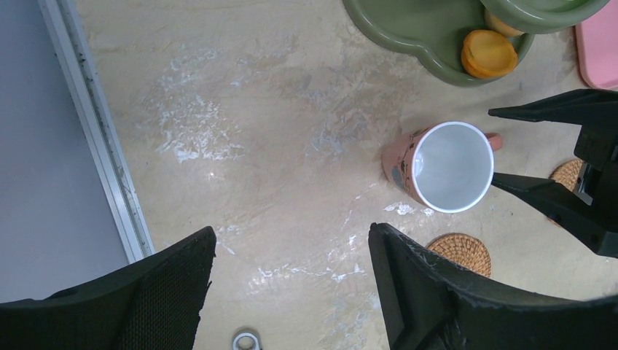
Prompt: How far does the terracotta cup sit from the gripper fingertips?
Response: I estimate 245 mm.

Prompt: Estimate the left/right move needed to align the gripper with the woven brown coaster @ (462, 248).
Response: 198 mm to the right, approximately.

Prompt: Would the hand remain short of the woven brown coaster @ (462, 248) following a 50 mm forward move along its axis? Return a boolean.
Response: True

